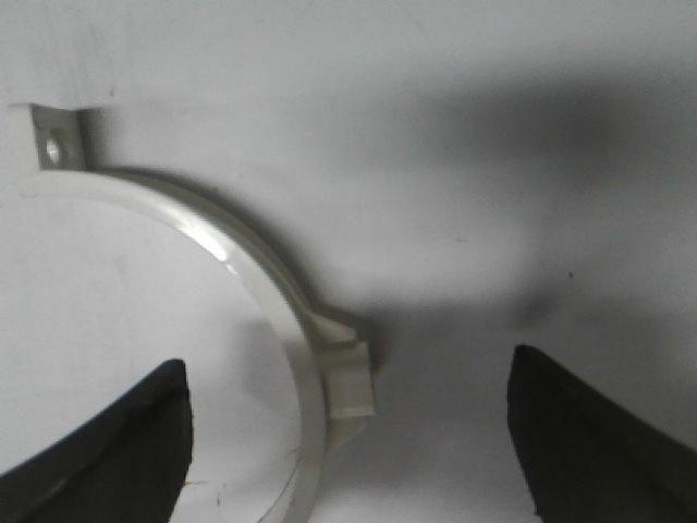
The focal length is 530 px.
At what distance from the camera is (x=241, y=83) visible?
0.14 meters

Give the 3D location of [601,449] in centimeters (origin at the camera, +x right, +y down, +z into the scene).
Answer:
(3.7, 2.9, 7.8)

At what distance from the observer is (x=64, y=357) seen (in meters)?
0.15

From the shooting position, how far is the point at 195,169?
14.5 centimetres

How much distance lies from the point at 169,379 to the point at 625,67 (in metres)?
0.13

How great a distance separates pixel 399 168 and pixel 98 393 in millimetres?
106

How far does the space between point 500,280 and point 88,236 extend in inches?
4.48

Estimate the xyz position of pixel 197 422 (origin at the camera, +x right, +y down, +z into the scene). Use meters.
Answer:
(-0.042, 0.049, 0.154)

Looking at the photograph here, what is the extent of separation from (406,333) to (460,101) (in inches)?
2.53

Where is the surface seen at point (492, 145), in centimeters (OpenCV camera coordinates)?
(3.9, -2.7, 14.3)

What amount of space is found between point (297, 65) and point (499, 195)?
0.209 ft

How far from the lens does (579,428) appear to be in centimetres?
8.4

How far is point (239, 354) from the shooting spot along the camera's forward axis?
152mm

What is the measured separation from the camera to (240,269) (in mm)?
130

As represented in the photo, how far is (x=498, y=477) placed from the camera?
153 mm

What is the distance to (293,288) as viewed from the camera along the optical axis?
0.14m

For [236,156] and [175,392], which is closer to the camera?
[175,392]

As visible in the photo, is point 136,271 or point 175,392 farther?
point 136,271

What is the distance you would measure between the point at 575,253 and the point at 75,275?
13.7 centimetres

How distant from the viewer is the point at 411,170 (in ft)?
0.47
